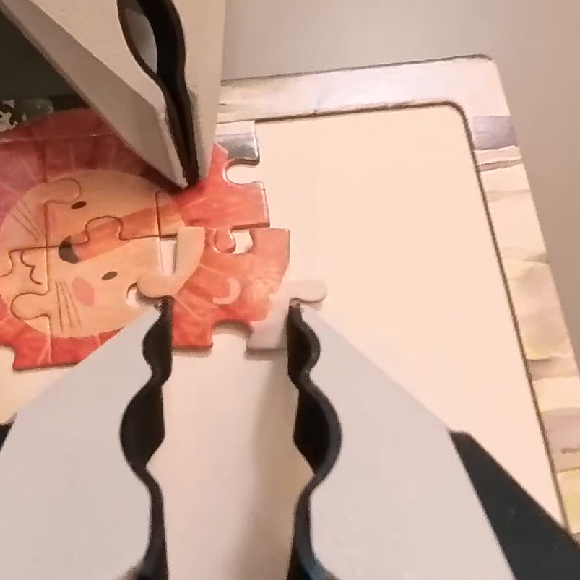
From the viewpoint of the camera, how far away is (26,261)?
0.157 metres

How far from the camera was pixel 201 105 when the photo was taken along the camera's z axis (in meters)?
0.155

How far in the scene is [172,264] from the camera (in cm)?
16.2

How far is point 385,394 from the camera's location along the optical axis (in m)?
0.102

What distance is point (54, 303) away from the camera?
15.3 cm

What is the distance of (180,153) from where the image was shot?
0.159 meters
